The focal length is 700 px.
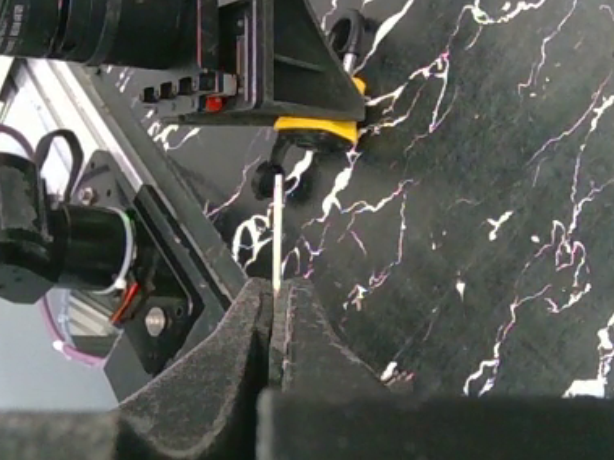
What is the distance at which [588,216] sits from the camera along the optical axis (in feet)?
0.955

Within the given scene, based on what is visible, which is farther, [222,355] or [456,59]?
[456,59]

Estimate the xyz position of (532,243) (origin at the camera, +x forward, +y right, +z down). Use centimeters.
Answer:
(30.8, 9.9, 0.6)

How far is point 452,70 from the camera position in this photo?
34.9cm

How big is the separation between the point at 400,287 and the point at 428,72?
111 mm

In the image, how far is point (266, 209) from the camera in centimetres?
43.4

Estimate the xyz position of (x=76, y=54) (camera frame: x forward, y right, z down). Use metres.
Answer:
(0.299, -0.098, -0.075)

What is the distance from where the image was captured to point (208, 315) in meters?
0.463

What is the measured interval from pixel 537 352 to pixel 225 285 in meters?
0.215

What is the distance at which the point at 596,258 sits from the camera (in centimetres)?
28.7

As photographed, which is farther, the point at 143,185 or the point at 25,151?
the point at 25,151

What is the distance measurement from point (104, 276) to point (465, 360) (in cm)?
28.0

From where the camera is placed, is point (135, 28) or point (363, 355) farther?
point (363, 355)

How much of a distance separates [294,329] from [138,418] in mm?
38

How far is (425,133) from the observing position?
356mm

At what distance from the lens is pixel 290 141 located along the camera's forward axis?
42.3cm

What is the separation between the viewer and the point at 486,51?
0.336 meters
